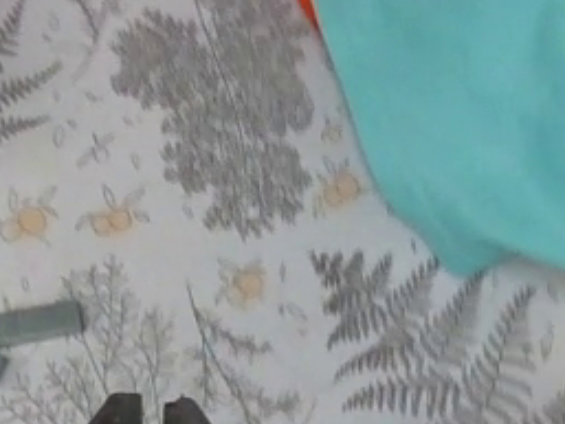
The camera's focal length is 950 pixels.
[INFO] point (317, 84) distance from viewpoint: 43cm
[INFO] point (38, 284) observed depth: 38cm
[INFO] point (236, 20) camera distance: 44cm
